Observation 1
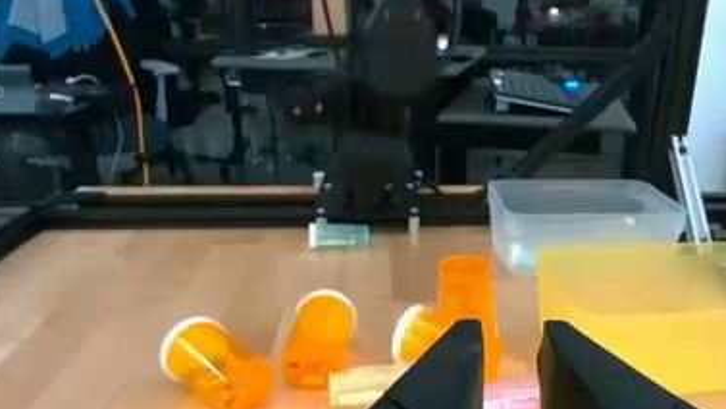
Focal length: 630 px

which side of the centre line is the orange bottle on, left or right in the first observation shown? left
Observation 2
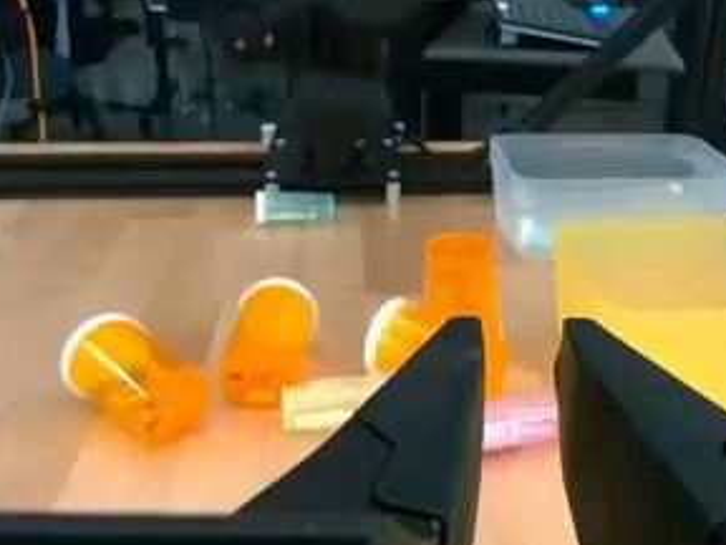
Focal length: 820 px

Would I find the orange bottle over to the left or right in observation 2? left
